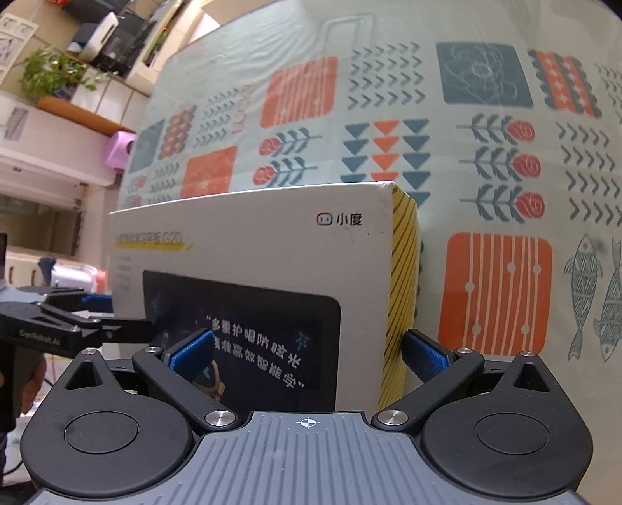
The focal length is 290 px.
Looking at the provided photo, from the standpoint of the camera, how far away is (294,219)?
0.109 metres

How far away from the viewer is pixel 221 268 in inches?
4.98

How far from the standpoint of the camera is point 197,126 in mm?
404

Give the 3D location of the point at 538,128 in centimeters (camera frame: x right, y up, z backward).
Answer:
(22.2, 13.3, -19.2)

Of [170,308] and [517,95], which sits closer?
[170,308]

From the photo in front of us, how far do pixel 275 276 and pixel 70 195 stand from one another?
366.2 centimetres

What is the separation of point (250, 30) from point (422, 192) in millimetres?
447

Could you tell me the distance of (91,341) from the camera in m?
0.138

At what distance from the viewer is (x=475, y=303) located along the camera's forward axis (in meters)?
0.213

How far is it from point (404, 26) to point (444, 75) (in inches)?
4.20

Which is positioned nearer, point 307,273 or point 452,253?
point 307,273

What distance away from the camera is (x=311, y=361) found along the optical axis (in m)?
0.110

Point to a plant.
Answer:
(54, 74)

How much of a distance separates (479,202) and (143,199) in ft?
1.652

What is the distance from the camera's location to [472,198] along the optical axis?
0.729ft

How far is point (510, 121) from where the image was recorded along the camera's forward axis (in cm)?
20.6

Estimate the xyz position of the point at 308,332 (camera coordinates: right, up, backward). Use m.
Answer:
(0.000, -0.026, -0.110)

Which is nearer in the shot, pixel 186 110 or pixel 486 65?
pixel 486 65
